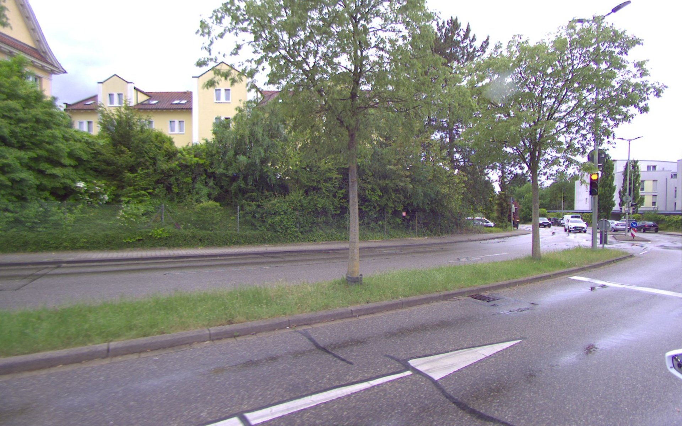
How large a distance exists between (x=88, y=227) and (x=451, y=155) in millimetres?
23039

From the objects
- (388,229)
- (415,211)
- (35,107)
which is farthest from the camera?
(415,211)

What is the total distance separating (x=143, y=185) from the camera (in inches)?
617

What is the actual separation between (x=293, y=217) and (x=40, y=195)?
9910 mm

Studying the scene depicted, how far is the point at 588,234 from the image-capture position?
44.1 ft

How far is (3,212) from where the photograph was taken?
1169 cm

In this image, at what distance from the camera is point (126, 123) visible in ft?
49.1

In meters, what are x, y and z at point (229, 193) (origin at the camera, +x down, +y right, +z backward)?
(-1.04, -5.62, -17.29)

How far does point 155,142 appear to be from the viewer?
1589 cm

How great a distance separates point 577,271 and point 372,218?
14.0 metres

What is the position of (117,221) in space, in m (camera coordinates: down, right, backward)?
(0.21, -8.53, -13.22)

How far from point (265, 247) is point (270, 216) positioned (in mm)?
2287

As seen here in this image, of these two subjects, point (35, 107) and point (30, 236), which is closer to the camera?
point (30, 236)

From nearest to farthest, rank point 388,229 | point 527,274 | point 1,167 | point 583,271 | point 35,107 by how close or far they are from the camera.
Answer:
point 527,274 → point 583,271 → point 35,107 → point 1,167 → point 388,229

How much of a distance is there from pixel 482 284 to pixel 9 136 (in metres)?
15.7

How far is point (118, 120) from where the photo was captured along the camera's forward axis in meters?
14.9

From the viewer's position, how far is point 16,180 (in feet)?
40.6

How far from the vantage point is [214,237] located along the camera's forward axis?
14.8 m

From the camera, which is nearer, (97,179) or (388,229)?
(97,179)

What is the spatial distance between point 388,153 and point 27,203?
1841cm

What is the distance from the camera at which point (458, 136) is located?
1097 cm

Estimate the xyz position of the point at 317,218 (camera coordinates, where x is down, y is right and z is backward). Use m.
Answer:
(0.16, -1.32, -17.90)

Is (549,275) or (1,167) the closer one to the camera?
(549,275)
